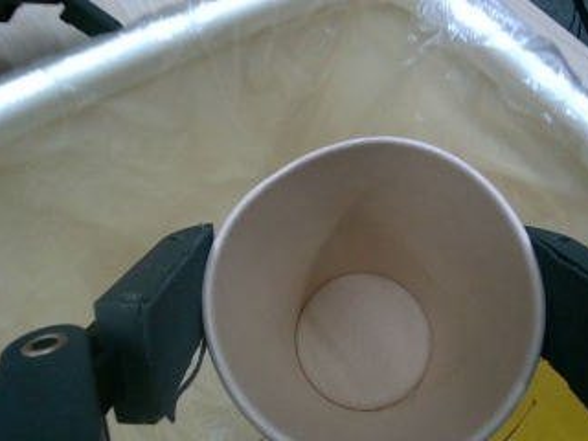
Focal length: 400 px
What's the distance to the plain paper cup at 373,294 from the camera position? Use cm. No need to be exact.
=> I'd say 15 cm.
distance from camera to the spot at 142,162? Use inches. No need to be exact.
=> I'd say 5 in.
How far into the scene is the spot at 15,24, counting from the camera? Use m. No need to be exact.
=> Looks like 0.31 m.
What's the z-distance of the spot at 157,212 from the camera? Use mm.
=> Roughly 161 mm from the viewpoint.
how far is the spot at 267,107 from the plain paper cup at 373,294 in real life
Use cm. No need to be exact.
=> It's about 8 cm.
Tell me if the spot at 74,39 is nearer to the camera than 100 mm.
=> Nope.
